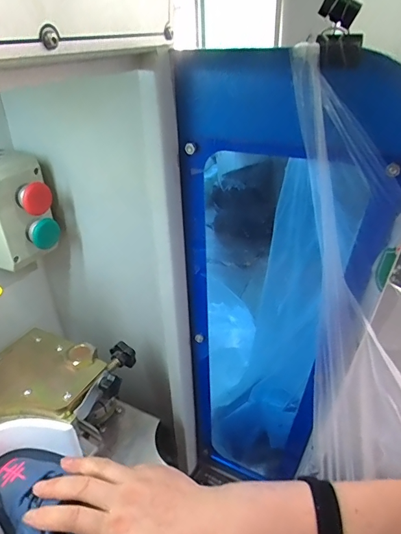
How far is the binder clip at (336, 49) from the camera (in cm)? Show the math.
Opposite edges: (315, 40), (363, 40)
Physical span ≈ 3.4 cm
Span in pixels = 363 − 315 = 48 px
Focal length ≈ 390 px
Depth = focal length × physical span / span in pixels = 390 × 3.4 / 48 = 27.6 cm
